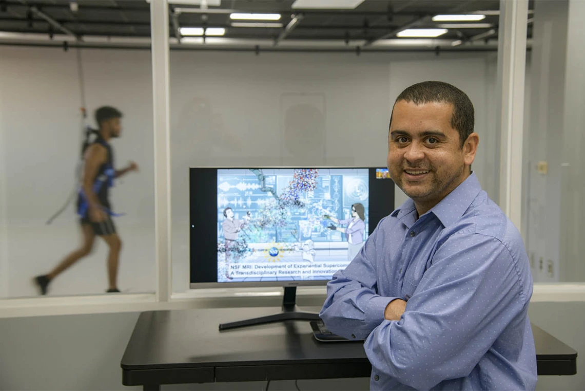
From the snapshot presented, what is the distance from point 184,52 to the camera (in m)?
2.59

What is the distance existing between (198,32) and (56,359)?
1.69 meters

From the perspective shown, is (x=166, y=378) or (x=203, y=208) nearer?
(x=166, y=378)

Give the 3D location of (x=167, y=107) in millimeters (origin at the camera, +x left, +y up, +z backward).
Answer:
(587, 410, -2471)

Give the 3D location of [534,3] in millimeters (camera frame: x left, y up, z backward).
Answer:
(-1239, 983, -2705)

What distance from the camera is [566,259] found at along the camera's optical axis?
9.30ft

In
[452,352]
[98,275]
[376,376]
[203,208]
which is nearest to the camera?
[452,352]

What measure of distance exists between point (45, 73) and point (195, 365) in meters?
1.63

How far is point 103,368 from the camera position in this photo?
2.49 m

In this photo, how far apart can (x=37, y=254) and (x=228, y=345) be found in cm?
123

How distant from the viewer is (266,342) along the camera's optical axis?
1.91 meters

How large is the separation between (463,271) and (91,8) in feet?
7.16

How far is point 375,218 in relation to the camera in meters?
2.26

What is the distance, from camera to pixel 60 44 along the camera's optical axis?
99.8 inches

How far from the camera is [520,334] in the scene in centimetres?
125

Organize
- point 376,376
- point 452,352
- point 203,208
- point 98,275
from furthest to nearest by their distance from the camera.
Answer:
point 98,275
point 203,208
point 376,376
point 452,352

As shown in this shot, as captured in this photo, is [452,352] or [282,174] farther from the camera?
[282,174]

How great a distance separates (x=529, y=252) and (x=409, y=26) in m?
1.36

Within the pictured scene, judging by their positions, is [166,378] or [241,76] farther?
[241,76]

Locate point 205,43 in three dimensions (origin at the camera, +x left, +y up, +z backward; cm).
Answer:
(43, 75, -262)

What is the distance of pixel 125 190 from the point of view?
256 cm

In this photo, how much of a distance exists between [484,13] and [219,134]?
1.50 meters

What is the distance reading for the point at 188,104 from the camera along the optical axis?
8.59 ft
